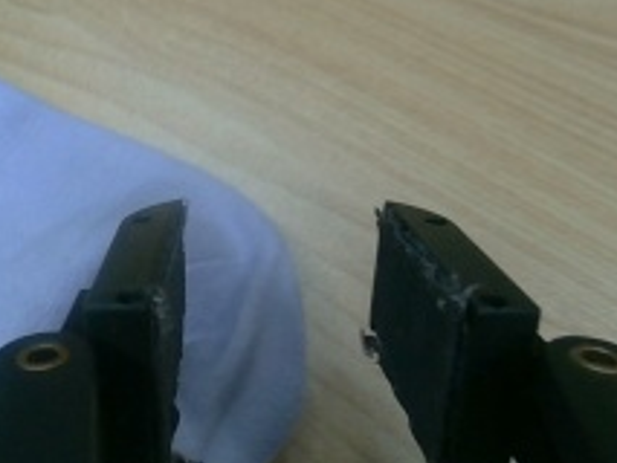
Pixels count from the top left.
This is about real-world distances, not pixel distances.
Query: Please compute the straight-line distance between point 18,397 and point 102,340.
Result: 1.3 cm
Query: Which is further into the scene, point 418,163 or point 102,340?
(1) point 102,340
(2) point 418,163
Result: (2) point 418,163
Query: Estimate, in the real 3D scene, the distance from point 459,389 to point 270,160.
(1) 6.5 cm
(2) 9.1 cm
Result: (2) 9.1 cm
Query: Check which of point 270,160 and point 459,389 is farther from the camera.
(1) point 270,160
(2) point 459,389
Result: (1) point 270,160
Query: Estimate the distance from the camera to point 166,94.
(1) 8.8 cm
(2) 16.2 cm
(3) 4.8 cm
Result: (2) 16.2 cm
